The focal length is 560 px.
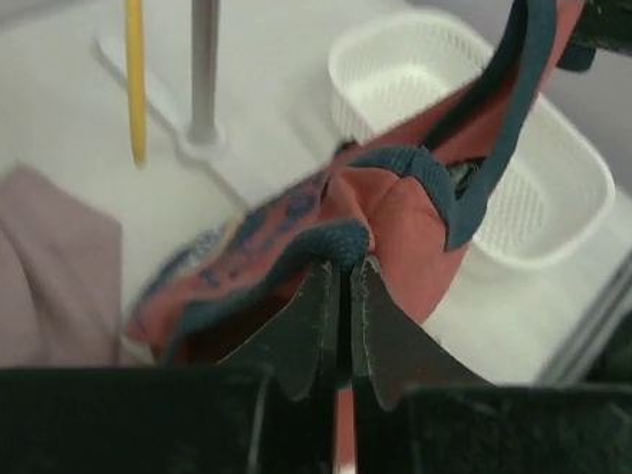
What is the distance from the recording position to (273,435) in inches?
1.63

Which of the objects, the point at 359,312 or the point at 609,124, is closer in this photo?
the point at 359,312

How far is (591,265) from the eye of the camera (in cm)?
70.0

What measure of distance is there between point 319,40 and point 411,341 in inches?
29.57

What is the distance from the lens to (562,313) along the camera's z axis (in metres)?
0.65

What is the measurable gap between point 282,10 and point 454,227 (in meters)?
0.70

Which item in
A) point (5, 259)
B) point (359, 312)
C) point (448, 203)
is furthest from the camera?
point (5, 259)

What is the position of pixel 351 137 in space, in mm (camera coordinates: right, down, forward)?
(43, -120, 669)

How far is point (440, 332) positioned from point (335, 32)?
0.46m

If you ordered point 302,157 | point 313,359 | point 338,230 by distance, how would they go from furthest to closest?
point 302,157, point 338,230, point 313,359

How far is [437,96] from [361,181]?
2.130 feet

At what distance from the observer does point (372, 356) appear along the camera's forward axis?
83 mm

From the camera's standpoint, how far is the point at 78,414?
0.110 ft

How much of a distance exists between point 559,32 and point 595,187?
17.04 inches

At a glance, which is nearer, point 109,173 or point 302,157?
point 109,173

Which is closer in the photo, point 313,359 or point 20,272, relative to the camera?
point 313,359

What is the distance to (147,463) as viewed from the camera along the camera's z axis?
0.03m

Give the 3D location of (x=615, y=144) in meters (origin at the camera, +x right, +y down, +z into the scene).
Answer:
(0.442, -0.136, 0.797)

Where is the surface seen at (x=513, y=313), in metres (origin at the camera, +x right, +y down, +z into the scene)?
(0.227, 0.088, 0.640)

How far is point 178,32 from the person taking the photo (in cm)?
72.6

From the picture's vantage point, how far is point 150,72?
2.185ft

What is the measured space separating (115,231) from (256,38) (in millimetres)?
343

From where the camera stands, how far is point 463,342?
609 millimetres
